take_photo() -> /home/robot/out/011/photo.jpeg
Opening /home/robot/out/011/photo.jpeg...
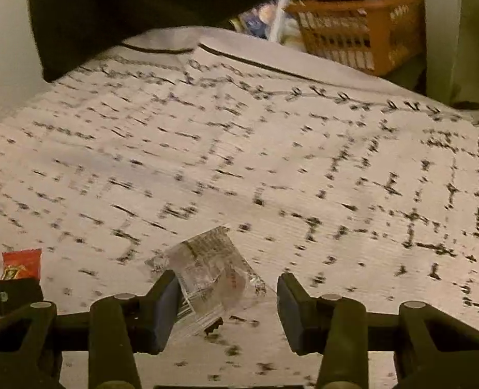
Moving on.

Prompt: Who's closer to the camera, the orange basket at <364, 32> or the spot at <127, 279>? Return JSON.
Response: {"estimate": "spot at <127, 279>"}

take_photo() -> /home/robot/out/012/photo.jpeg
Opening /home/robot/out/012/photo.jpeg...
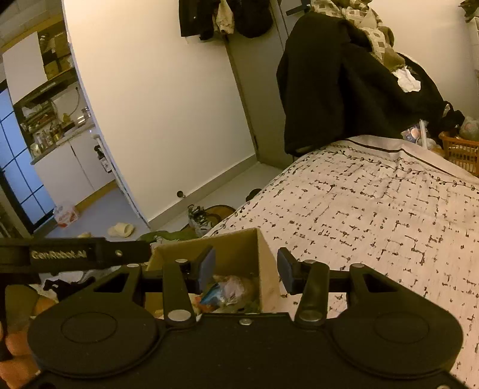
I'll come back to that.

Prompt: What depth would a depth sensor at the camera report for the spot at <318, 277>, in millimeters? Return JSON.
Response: {"estimate_mm": 78}

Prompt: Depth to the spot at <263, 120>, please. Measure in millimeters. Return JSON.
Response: {"estimate_mm": 1436}

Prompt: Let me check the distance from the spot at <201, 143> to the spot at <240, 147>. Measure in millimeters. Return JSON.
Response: {"estimate_mm": 317}

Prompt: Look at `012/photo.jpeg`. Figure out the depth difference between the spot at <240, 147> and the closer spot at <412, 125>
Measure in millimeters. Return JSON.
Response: {"estimate_mm": 1099}

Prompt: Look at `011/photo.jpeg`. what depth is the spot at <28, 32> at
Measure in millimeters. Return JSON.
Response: {"estimate_mm": 1264}

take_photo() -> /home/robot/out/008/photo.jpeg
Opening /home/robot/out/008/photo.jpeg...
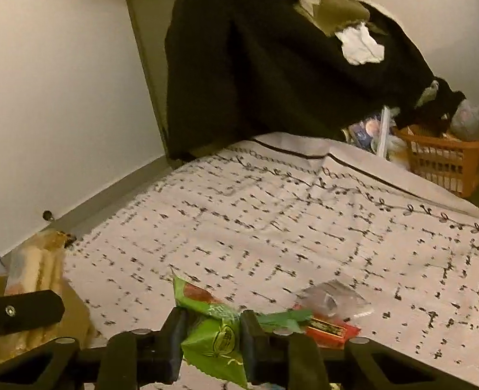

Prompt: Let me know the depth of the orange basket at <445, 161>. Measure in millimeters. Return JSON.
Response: {"estimate_mm": 426}

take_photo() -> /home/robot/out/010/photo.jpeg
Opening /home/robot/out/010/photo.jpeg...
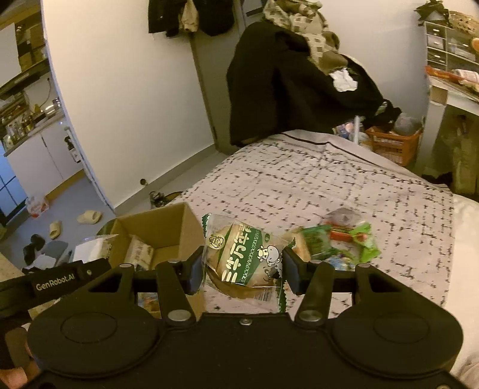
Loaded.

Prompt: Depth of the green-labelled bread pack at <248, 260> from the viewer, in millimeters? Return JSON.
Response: {"estimate_mm": 121}

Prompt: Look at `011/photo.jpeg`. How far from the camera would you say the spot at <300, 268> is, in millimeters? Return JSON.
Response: {"estimate_mm": 227}

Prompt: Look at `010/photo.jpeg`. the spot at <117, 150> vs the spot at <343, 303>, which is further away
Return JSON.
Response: {"estimate": "spot at <117, 150>"}

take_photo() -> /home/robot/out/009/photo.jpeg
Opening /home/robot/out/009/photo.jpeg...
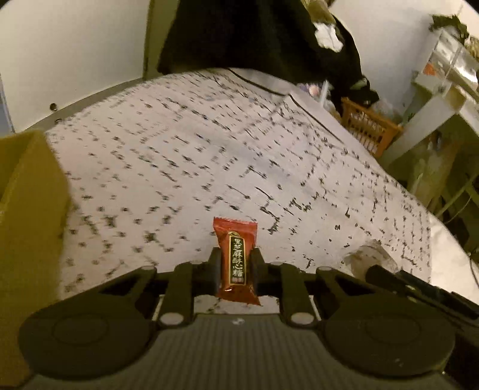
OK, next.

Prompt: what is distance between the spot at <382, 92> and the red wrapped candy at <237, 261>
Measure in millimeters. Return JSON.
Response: {"estimate_mm": 811}

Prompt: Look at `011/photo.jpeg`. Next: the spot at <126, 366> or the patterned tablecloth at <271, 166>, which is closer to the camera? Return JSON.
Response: {"estimate": "spot at <126, 366>"}

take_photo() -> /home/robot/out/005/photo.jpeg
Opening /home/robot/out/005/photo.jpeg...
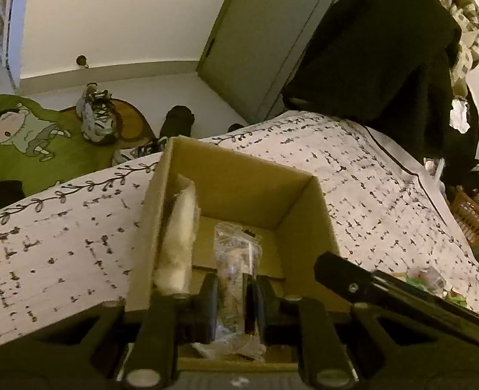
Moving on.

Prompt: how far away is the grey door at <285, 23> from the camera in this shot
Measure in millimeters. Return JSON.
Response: {"estimate_mm": 1219}

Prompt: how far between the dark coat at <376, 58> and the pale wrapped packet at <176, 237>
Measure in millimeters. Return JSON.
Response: {"estimate_mm": 527}

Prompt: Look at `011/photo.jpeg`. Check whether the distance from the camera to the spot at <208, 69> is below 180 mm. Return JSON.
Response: {"estimate": false}

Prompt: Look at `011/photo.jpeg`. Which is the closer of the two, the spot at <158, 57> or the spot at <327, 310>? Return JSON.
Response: {"estimate": "spot at <327, 310>"}

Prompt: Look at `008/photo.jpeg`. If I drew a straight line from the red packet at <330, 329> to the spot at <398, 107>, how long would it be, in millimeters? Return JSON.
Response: {"estimate_mm": 472}

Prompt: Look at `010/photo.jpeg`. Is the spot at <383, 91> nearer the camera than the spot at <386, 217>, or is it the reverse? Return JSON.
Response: {"estimate": "spot at <386, 217>"}

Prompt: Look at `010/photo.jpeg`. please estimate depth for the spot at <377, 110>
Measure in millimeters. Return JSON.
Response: {"estimate_mm": 571}

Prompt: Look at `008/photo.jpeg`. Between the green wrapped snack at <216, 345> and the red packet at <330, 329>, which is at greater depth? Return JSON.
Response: {"estimate": "red packet"}

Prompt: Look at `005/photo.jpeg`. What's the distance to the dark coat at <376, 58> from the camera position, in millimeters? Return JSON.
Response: {"estimate_mm": 557}

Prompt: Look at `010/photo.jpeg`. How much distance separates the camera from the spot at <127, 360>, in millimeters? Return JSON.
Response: {"estimate_mm": 35}

